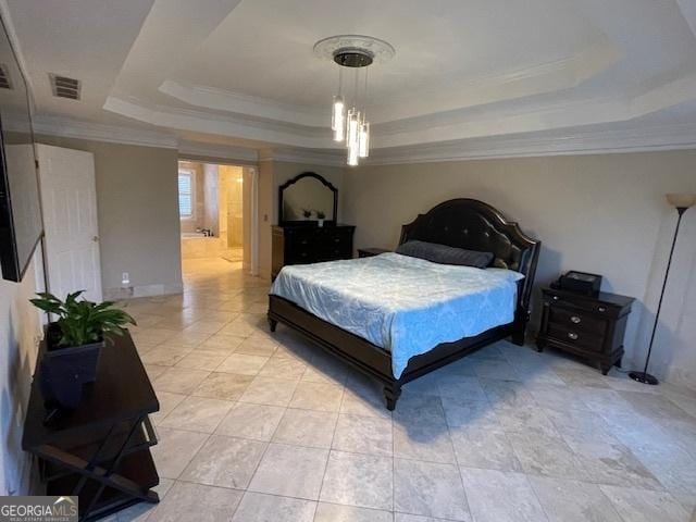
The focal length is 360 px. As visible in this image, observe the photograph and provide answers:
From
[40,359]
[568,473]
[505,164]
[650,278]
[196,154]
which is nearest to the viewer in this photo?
[40,359]

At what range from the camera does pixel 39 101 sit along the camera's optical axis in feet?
10.9

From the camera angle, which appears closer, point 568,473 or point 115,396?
point 115,396

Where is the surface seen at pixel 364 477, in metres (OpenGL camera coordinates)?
(0.09, -1.22, -2.00)

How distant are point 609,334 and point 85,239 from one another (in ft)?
18.7

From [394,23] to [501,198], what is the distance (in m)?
2.71

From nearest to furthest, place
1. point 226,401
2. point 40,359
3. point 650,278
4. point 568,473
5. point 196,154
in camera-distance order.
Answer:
point 40,359 < point 568,473 < point 226,401 < point 650,278 < point 196,154

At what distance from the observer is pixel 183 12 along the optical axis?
188 cm

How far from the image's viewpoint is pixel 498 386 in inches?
120

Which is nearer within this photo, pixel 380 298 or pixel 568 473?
pixel 568 473

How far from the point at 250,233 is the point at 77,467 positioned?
5322 millimetres

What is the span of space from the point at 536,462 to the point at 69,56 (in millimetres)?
3767

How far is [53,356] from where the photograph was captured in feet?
4.97

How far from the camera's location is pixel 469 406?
8.99ft

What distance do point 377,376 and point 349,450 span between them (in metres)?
0.61

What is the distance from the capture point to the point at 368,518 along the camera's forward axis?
5.75ft

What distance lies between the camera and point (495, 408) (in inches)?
107

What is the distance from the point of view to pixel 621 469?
2.13 m

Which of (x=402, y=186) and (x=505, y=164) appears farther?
(x=402, y=186)

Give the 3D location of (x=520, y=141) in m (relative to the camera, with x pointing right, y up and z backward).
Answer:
(1.96, 1.35, -4.05)

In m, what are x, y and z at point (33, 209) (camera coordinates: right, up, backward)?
(-1.77, 0.29, -2.01)

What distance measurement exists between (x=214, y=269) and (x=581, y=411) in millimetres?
6464

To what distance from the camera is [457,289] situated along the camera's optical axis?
10.4 ft
